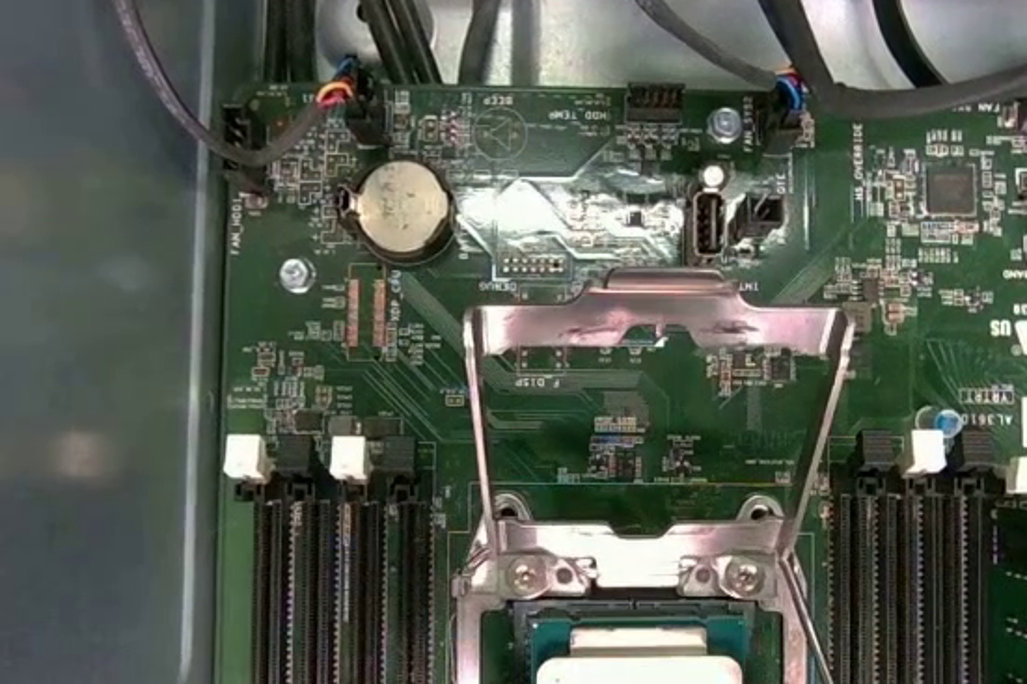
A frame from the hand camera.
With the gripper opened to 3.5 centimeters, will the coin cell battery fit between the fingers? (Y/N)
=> Y
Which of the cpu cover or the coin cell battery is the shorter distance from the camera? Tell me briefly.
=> The cpu cover is the nearer one.
